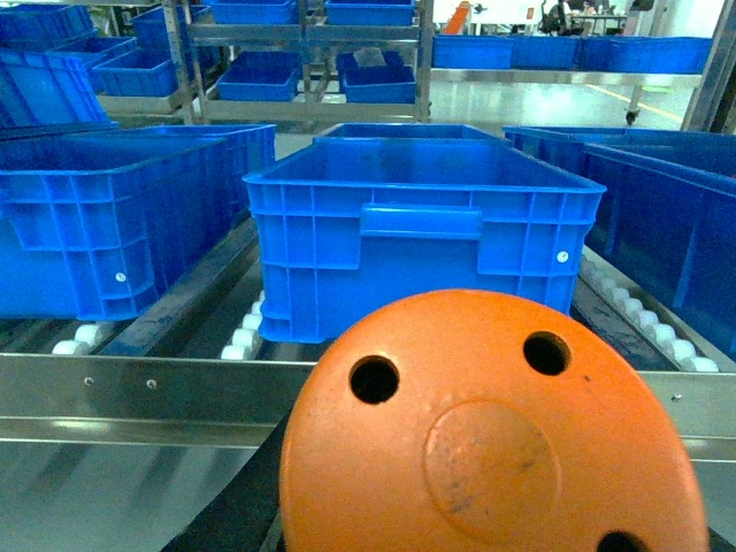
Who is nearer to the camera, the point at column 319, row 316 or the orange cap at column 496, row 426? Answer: the orange cap at column 496, row 426
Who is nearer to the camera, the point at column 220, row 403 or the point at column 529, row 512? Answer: the point at column 529, row 512
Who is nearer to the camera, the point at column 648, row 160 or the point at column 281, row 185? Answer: the point at column 281, row 185
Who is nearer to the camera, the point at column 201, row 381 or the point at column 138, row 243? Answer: the point at column 201, row 381
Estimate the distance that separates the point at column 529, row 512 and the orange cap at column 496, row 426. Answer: 1.2 cm
